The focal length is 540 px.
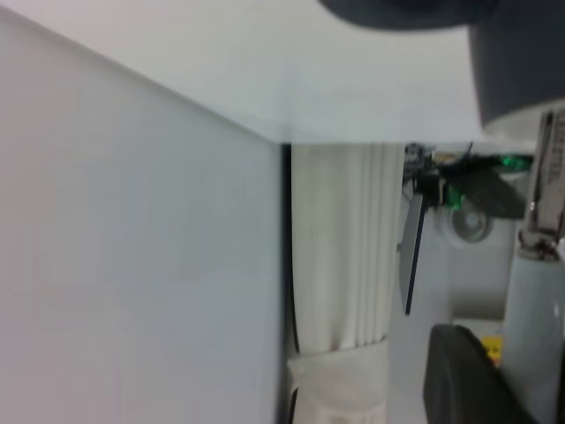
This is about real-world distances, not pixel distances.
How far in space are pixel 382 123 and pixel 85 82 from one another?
332 mm

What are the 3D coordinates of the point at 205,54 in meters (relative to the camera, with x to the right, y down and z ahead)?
(-0.051, -0.113, 0.374)

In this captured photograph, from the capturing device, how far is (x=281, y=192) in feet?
2.856

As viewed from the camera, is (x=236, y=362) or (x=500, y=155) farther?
(x=500, y=155)

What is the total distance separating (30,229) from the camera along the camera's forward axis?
0.351m

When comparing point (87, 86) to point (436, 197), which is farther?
point (436, 197)

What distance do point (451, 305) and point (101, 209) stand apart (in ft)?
10.855

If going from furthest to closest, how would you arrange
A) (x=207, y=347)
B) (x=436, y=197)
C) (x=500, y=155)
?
(x=436, y=197) > (x=500, y=155) > (x=207, y=347)

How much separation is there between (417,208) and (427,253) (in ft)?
4.268

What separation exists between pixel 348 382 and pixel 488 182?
1106 millimetres

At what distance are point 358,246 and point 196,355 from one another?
0.379 m

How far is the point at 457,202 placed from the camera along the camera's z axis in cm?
230.2

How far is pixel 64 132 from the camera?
37.8cm

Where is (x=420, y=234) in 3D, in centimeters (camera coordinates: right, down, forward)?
(54.4, 6.7, 205.9)

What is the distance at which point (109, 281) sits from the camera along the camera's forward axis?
0.436 m

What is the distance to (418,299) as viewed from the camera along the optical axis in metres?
3.445

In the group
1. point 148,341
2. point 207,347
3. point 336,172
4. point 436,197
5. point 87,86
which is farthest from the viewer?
point 436,197

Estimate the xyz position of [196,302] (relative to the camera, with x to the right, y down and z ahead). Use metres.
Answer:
(-0.091, 0.095, 0.597)

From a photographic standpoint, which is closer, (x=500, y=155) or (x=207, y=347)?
(x=207, y=347)

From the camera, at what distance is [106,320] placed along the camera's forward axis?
43.7 cm

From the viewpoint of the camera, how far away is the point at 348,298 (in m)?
0.904

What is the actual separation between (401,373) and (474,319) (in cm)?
58.2

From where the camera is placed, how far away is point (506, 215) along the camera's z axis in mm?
1820
